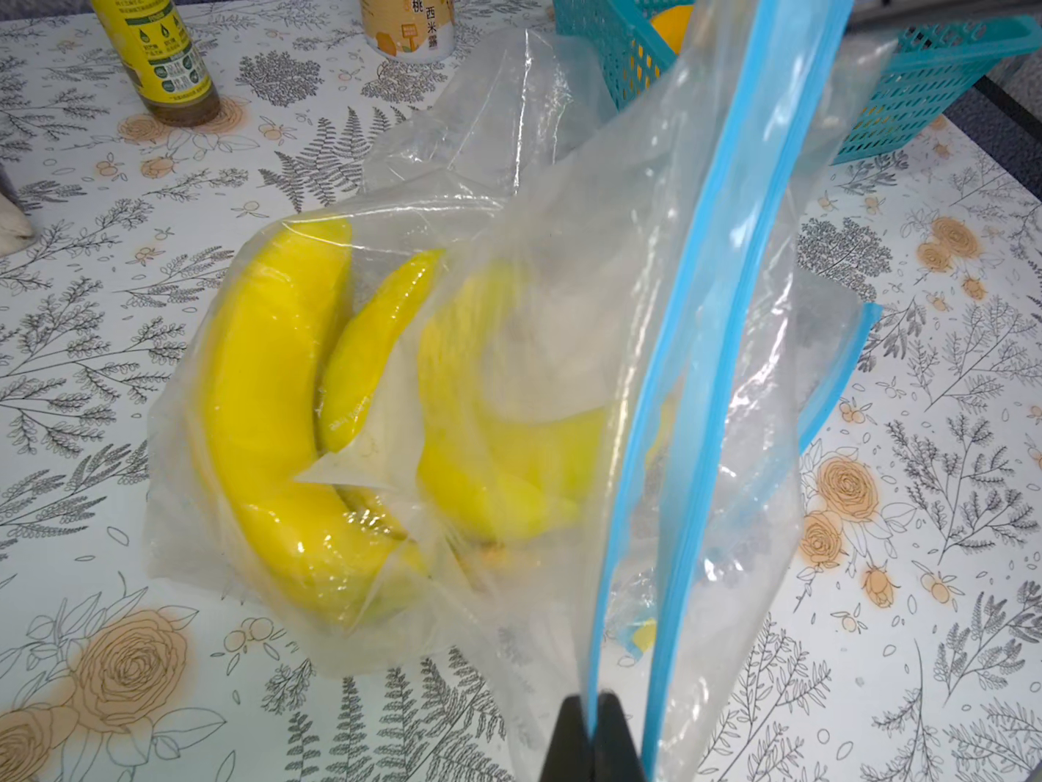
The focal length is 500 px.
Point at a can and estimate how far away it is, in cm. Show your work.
Location: (396, 38)
Edge pixels: (365, 31), (453, 31)
Apparent span = 453 - 365 = 88 px
Actual span: about 6.9 cm
Distance from the camera = focal length * actual span / apparent span = 500 * 6.9 / 88 = 39.2 cm
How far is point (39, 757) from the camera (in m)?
0.19
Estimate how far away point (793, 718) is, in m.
0.24
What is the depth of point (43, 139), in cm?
31.2
